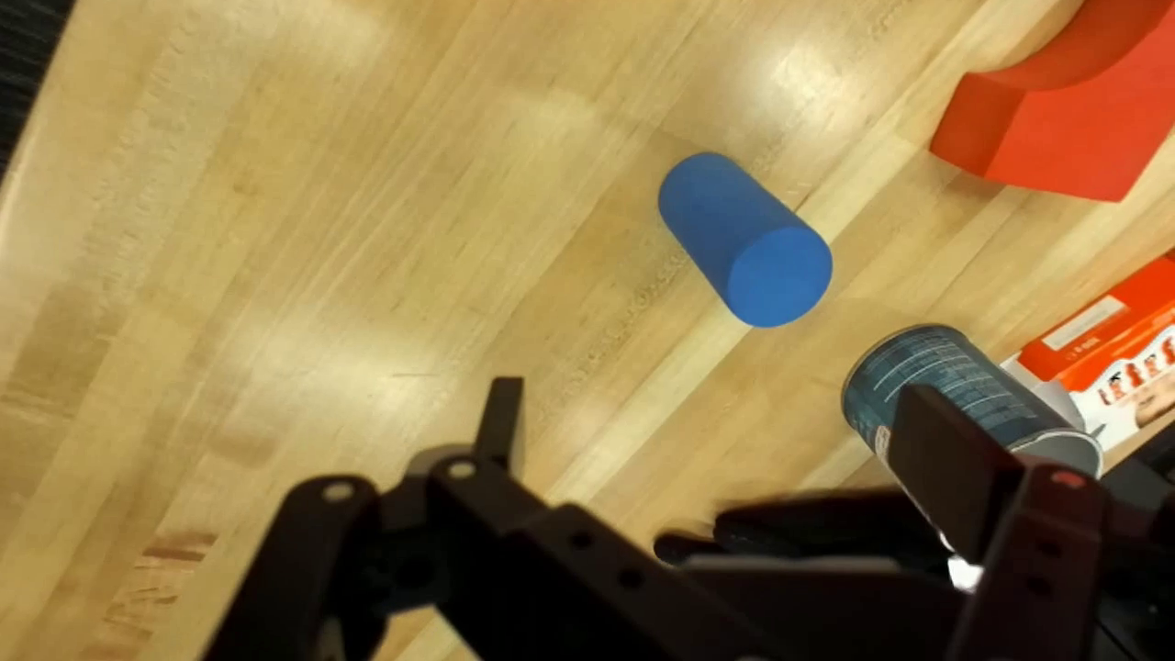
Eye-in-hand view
Q1. Was the camera aimed too far left to have the curved red block at (1074,128) centred?
A1. Yes

Q2. Facing the same way as the lens, would the curved red block at (1074,128) be off to your right or left?
A2. Right

